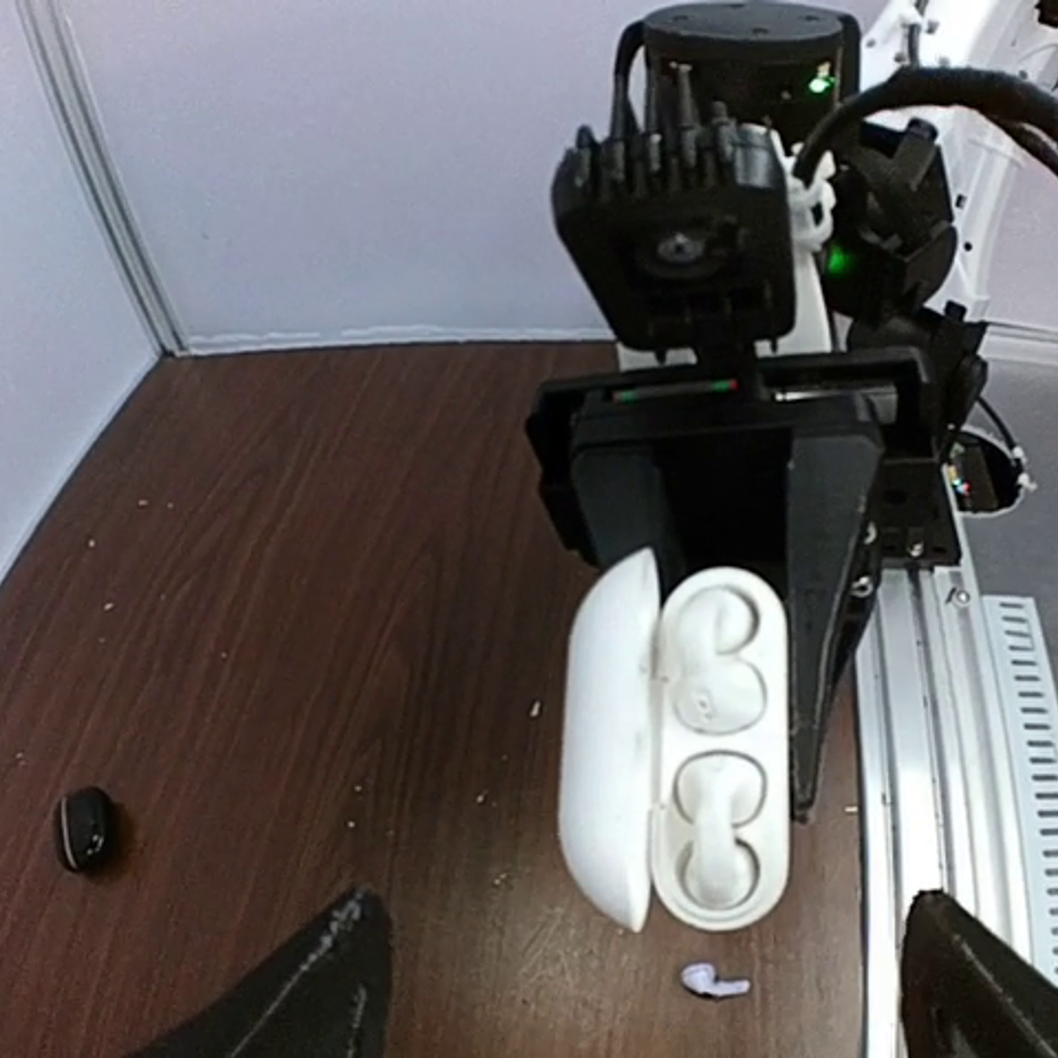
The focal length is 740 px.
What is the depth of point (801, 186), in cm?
12.6
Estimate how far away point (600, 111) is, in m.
0.538
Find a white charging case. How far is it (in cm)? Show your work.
Location: (675, 810)
Edges: (565, 741), (787, 741)
Span in the image = 787 - 565 = 222 px
True span ≈ 3.9 cm
Distance from the camera = focal length · true span / span in the image = 740 · 3.9 / 222 = 13.0 cm
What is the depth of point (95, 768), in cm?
38.7
